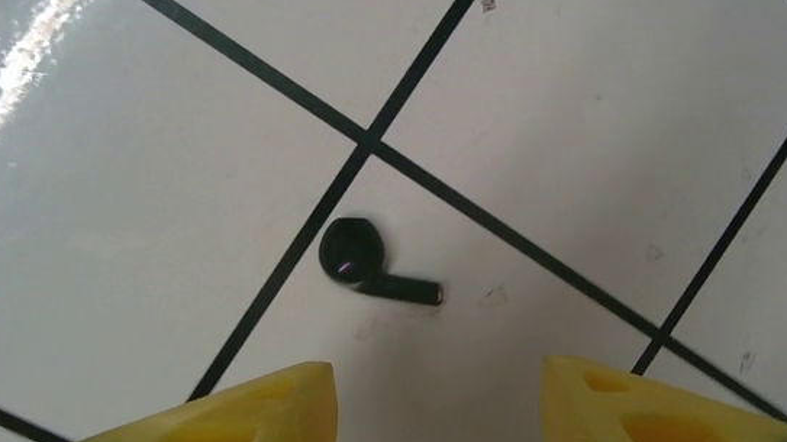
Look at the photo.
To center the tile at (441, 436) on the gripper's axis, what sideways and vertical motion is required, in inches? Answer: Move 0.1 in right and 2.3 in down.
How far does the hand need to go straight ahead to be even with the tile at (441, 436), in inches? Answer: 1.5 in in the pointing direction.
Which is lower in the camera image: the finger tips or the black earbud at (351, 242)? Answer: In the camera image, the finger tips appear lower than the black earbud at (351, 242).
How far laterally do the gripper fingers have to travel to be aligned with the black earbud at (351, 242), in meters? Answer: Estimate: 0.019 m left.
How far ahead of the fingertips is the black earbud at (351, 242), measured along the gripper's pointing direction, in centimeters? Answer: 4.7 cm ahead.
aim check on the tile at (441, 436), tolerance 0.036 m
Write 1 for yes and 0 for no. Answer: 0
